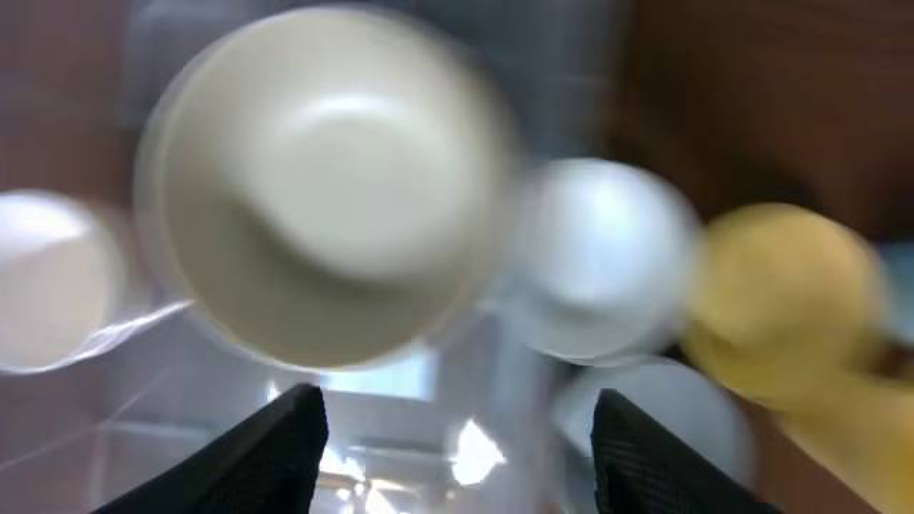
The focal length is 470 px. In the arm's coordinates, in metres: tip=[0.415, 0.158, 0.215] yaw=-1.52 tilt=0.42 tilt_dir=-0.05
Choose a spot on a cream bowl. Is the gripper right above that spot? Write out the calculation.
Cream bowl: pixel (322, 180)
Where the gripper would land: (442, 325)
Error right in the picture ≈ -0.073 m
Error up in the picture ≈ 0.078 m
Picture right, in the arm's axes = (cos(yaw), sin(yaw)) = (cos(-1.52), sin(-1.52)) = (0.051, -0.999)
Picture up, in the arm's axes = (-sin(yaw), cos(yaw)) = (0.999, 0.051)
Move = error right · picture right + error up · picture up = -0.073 · (0.051, -0.999) + 0.078 · (0.999, 0.051) = (0.074, 0.077) m
New position = tip + move = (0.415, 0.158) + (0.074, 0.077) = (0.489, 0.235) m
Length of the move = √(0.074² + 0.077²) = 0.107 m
Lined up (within 0.02 m)? 0.107 ≥ 0.02, so no
